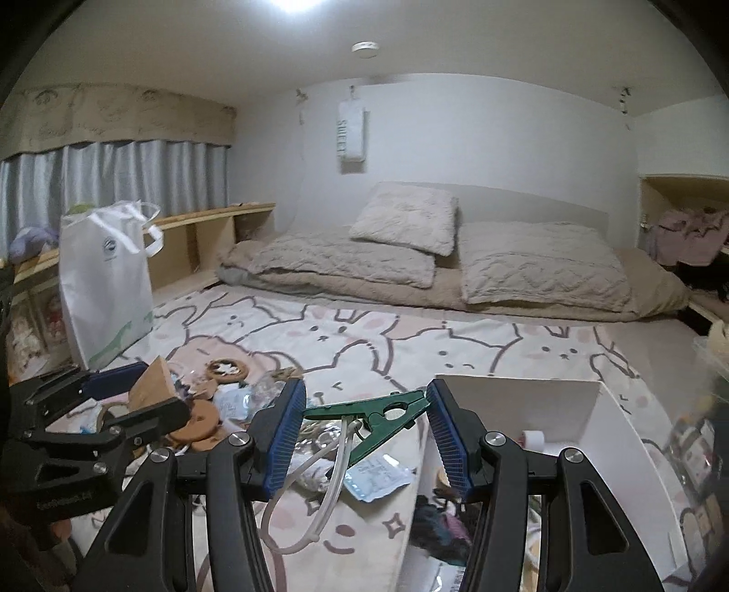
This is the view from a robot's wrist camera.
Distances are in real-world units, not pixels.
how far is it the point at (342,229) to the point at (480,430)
It comes to 119.4 cm.
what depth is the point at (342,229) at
Somewhere near 119.4 cm.
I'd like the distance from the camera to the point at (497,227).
Depth: 97.4 cm.
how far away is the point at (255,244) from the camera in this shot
107.2 cm or so.
